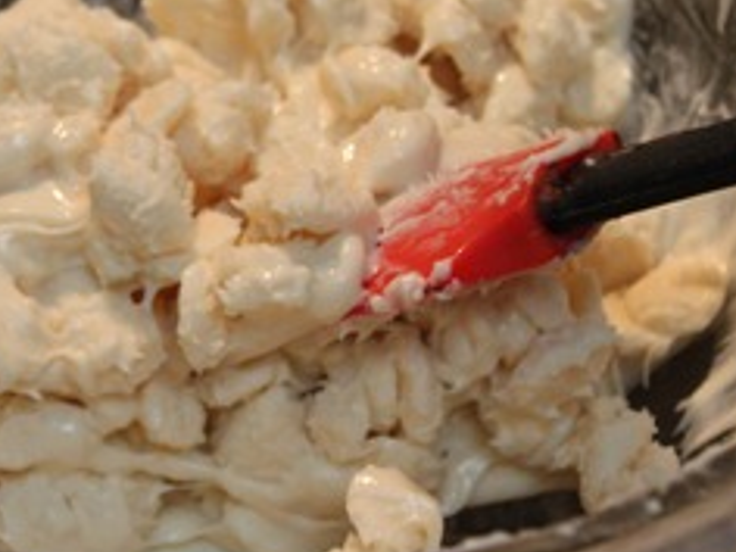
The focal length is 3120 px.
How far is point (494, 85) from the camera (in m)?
0.50
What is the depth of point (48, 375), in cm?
45.4
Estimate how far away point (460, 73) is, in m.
0.50
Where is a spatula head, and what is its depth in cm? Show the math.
Position in the image: (475, 226)
Endpoints: (353, 310), (615, 141)
Span in the image = sqrt((615 - 353)^2 + (310 - 141)^2) = 312 px
Real span ≈ 4.5 cm
Depth = focal length * real span / span in the image = 3120 * 4.5 / 312 = 45.0 cm
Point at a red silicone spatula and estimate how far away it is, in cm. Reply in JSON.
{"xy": [703, 160], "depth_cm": 41.9}
